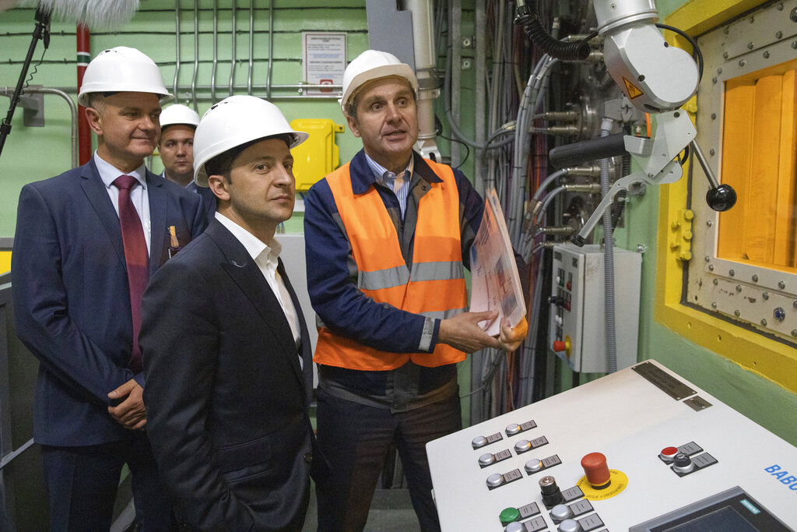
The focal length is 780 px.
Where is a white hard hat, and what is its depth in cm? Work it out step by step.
Position in the image: (236, 129)
Edge pixels: (194, 146), (281, 111)
Apparent size = √((281 - 194)² + (146 - 111)²) = 94 px
Physical size ≈ 21.1 cm
Depth = focal length · physical size / apparent size = 780 · 21.1 / 94 = 175.1 cm
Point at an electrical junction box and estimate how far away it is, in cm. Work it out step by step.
Position in the image: (590, 307)
Edge pixels: (591, 244), (595, 371)
Apparent size = √((595 - 591)² + (371 - 244)²) = 127 px
Physical size ≈ 39.6 cm
Depth = focal length · physical size / apparent size = 780 · 39.6 / 127 = 243.2 cm
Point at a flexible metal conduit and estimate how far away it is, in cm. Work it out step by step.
Position in the image: (609, 264)
Edge pixels: (604, 118), (611, 371)
Apparent size = √((611 - 604)² + (371 - 118)²) = 253 px
Physical size ≈ 75.2 cm
Depth = focal length · physical size / apparent size = 780 · 75.2 / 253 = 231.8 cm
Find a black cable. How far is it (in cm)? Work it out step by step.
Position in the image: (692, 42)
Edge pixels: (658, 22), (702, 78)
Apparent size = √((702 - 658)² + (78 - 22)²) = 71 px
Physical size ≈ 14.2 cm
Depth = focal length · physical size / apparent size = 780 · 14.2 / 71 = 156.0 cm
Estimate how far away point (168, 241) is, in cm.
211.6
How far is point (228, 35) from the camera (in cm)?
338.7
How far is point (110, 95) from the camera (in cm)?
208.1
